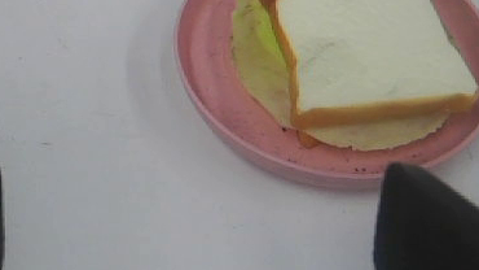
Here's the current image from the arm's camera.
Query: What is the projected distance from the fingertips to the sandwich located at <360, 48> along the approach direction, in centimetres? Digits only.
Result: 27.0
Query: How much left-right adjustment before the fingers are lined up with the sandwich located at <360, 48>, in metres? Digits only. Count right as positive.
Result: 0.110
